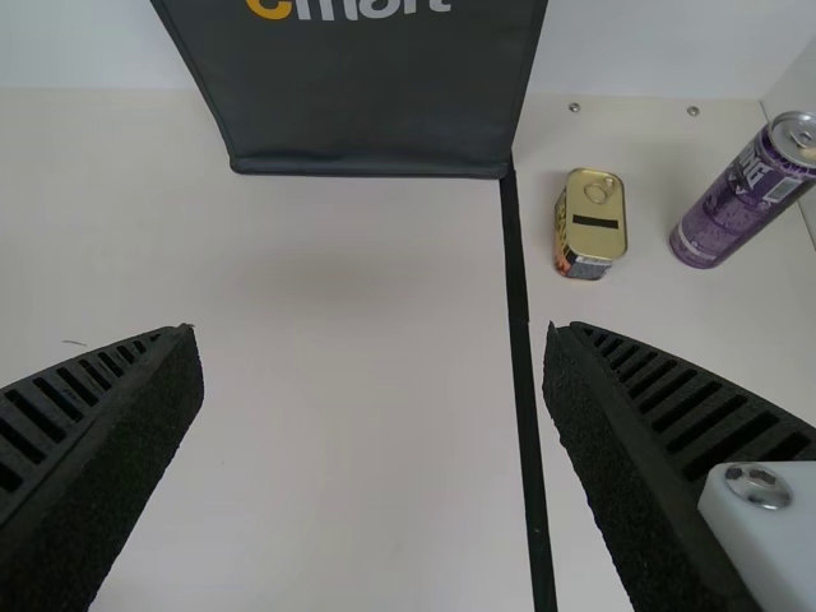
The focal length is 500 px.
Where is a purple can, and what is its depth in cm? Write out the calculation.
Position in the image: (746, 190)
Endpoints: (728, 167), (776, 215)
Span in pixels = √((776 − 728)² + (215 − 167)²) = 68 px
Physical span ≈ 5.5 cm
Depth = focal length × physical span ÷ span in pixels = 500 × 5.5 ÷ 68 = 40.4 cm
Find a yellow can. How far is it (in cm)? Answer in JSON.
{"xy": [589, 223], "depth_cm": 46.0}
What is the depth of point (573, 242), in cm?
45.1
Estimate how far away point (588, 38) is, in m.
0.529
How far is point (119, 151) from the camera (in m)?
0.548
